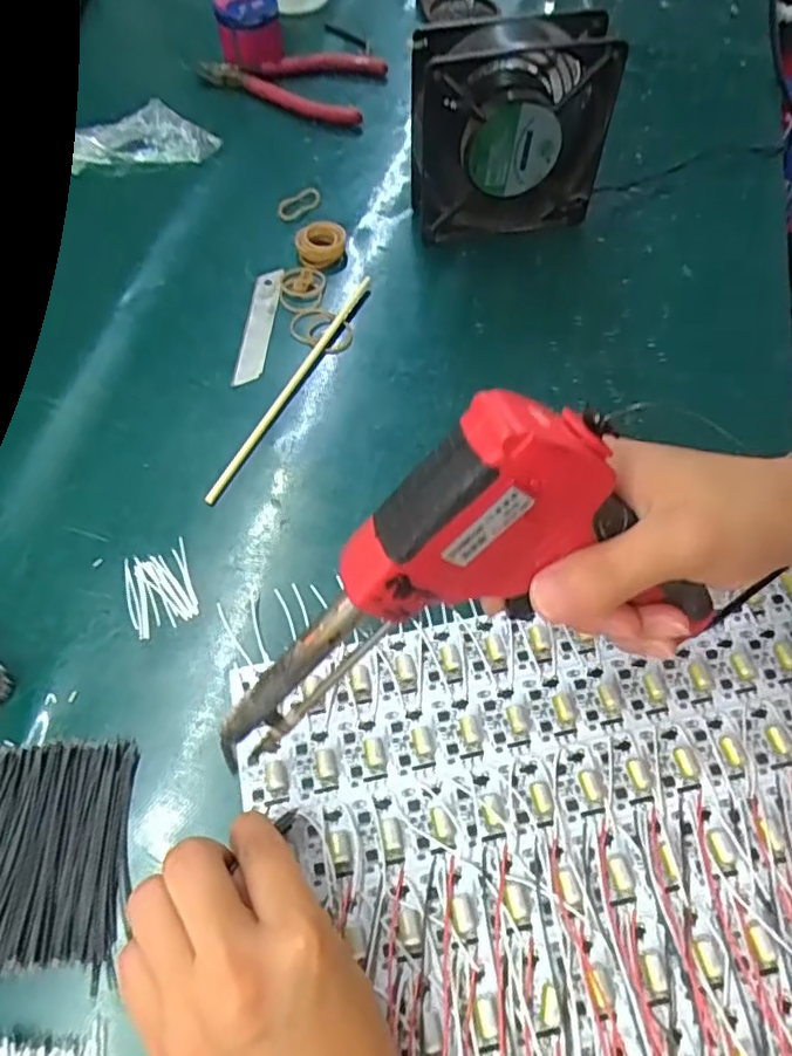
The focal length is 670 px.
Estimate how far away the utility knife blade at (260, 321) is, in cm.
44.1
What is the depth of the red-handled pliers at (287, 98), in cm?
55.8
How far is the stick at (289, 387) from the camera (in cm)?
41.8
